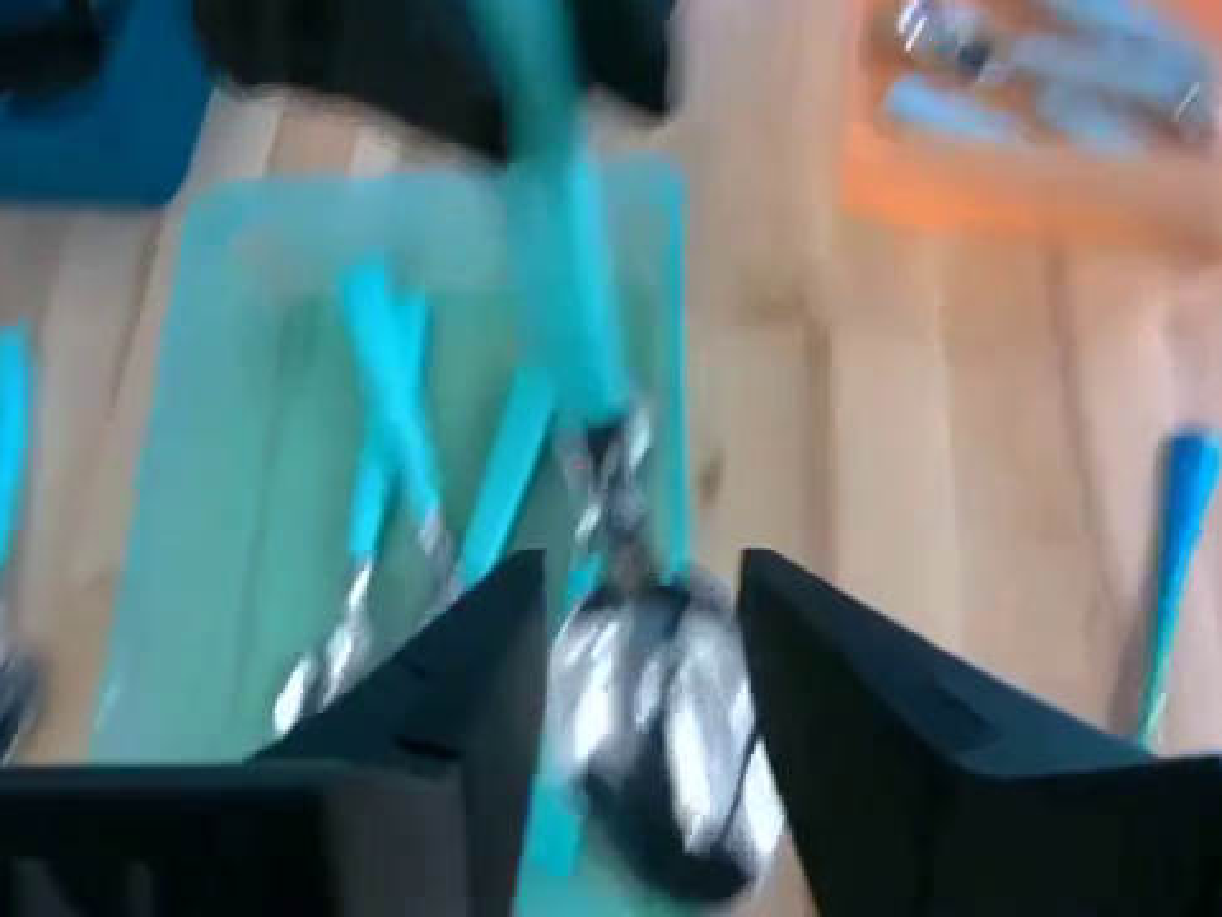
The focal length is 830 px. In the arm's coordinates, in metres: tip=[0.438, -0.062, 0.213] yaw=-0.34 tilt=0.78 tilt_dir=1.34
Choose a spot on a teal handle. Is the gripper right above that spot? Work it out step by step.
Teal handle: at (3, 347)
Spot straight below the gripper: (674, 740)
Gap right in the image: about -0.290 m
Gap up in the image: about 0.164 m
Image right, in the arm's axes = (cos(yaw), sin(yaw)) = (cos(-0.34), sin(-0.34)) = (0.943, -0.333)
Image up, in the arm's axes = (-sin(yaw), cos(yaw)) = (0.333, 0.943)
Move = gap right * image right + gap up * image up = -0.290 * (0.943, -0.333) + 0.164 * (0.333, 0.943) = (-0.219, 0.251) m
New position = tip + move = (0.438, -0.062) + (-0.219, 0.251) = (0.219, 0.189) m
Distance to move = sqrt((-0.219)^2 + 0.251^2) = 0.333 m
Lined up (within 0.02 m)? 0.333 >= 0.02, so no
